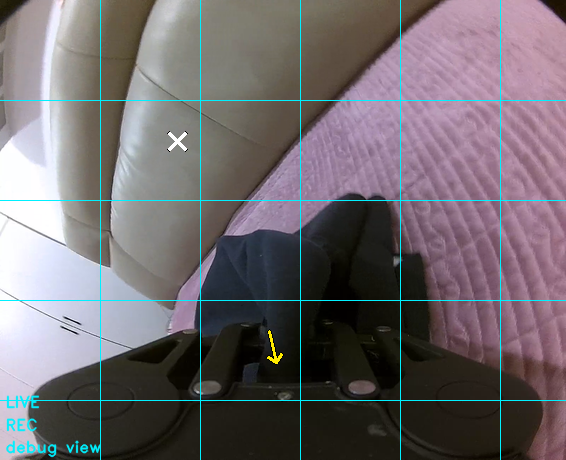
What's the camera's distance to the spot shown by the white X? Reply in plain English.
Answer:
The depth of the spot shown by the white X is 44.9 centimetres.
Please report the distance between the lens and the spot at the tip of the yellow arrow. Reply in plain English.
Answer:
The image puts the spot at the tip of the yellow arrow at a depth of 8.1 centimetres.
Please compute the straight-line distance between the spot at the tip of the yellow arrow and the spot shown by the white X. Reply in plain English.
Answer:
In the real scene, the spot at the tip of the yellow arrow and the spot shown by the white X are separated by 48.4 centimetres, point to point.
